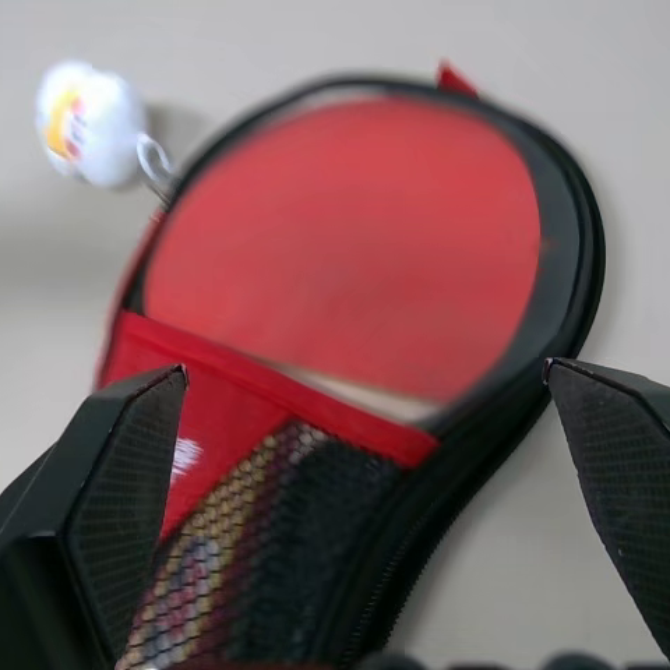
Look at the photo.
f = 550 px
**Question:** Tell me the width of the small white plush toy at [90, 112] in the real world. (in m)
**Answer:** 0.057 m

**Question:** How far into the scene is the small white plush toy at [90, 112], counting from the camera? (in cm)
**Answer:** 27.3 cm

